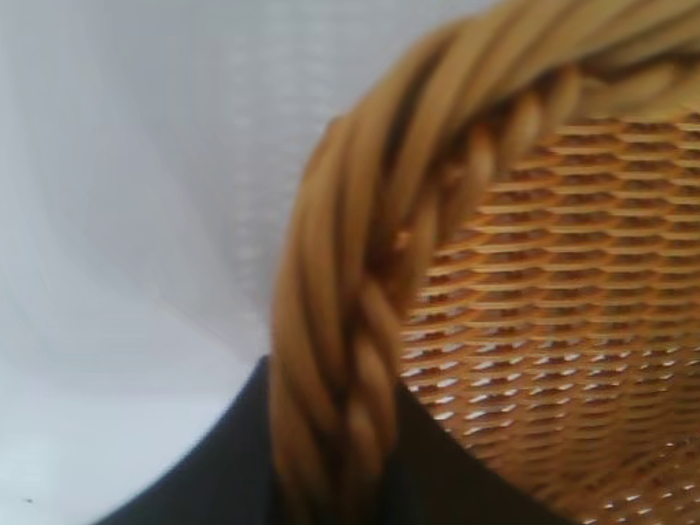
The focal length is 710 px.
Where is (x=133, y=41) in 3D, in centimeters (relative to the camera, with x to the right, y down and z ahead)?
(-5.8, -5.9, 18.8)

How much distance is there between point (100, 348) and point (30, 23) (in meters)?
0.094

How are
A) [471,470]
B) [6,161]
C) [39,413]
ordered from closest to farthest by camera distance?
[471,470]
[6,161]
[39,413]

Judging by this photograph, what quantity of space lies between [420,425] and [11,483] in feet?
0.580

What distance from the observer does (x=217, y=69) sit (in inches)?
7.77

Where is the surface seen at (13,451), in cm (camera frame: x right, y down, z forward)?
(-10.3, 5.8, 21.6)

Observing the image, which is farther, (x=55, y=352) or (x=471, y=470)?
(x=55, y=352)

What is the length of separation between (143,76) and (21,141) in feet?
0.120

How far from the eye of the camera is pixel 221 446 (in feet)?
0.286

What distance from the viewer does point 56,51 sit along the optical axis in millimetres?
183

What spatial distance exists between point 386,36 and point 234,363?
11.3 cm

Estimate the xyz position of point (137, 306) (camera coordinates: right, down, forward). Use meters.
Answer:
(-0.064, 0.013, 0.213)

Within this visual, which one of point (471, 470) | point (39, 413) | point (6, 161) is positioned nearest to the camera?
point (471, 470)

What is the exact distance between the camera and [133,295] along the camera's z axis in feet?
0.694

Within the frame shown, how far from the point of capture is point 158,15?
18.8 centimetres

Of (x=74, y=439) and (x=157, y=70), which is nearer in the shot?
(x=157, y=70)

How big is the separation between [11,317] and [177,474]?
0.475ft

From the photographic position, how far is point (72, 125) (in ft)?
0.623

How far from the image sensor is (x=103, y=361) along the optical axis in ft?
0.707

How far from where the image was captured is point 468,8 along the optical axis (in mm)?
214

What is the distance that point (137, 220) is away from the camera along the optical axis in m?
0.204

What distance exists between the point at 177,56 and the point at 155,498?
0.480 feet

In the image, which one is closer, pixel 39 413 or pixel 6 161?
pixel 6 161
